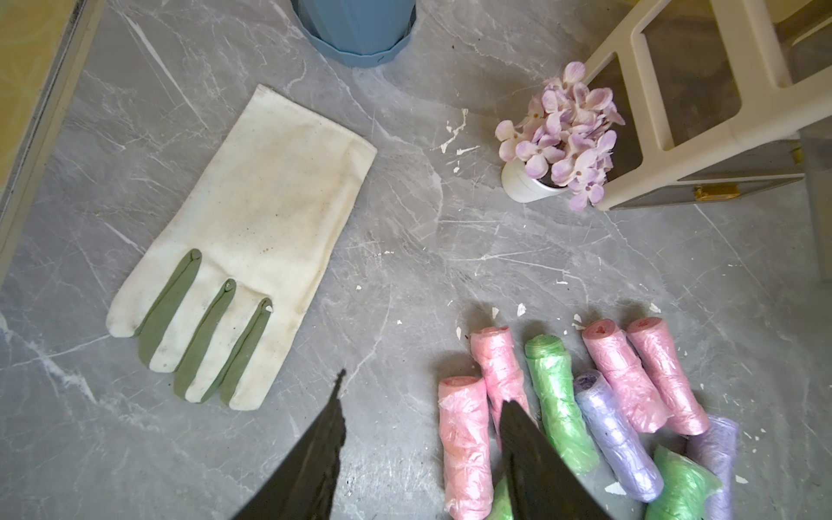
Sweeping across the image from its right edge, which of the glove or the purple roll at (613, 432) would the gripper draw level with first?
=> The purple roll.
With x counting up from the image's left edge, would assigning the purple roll at (613, 432)'s x to the glove by mistake give an x that is too small or too large?
=> Too large.
Would cropping away the right half of this picture keep the pink roll at (645, 410) in view?
=> No.
For the longest reach from an image edge to the pink roll at (645, 410), should the arm enter from the left or right edge?
=> Left.
